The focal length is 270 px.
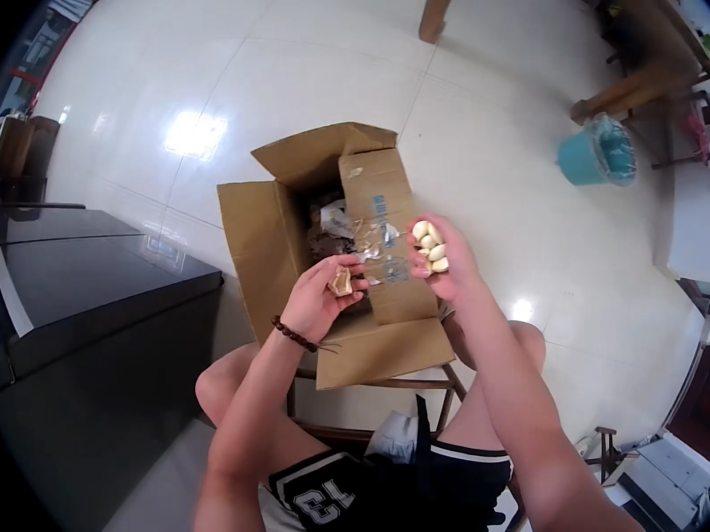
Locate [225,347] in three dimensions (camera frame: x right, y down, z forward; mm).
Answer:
(-521, 323, 965)

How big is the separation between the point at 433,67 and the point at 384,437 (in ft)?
3.70

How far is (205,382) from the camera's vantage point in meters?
0.36

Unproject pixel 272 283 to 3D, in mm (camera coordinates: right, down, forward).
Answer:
(-165, 36, 527)

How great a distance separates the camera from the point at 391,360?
482 mm

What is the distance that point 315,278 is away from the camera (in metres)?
0.36

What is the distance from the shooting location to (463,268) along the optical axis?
340 millimetres

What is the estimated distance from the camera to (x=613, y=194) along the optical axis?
0.61 m

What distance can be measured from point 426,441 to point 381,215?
1.541 ft

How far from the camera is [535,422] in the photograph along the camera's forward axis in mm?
239

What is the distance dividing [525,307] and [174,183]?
1.48 meters

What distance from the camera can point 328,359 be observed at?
51.6 cm

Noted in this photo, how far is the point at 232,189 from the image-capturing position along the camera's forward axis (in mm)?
474

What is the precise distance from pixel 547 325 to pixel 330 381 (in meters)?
0.92

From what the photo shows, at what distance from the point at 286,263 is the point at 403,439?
433mm

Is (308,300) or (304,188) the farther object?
(304,188)

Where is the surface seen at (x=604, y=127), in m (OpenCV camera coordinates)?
(0.828, -0.468, 0.529)

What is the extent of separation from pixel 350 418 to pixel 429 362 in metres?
0.66

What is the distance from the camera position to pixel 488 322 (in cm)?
31.8
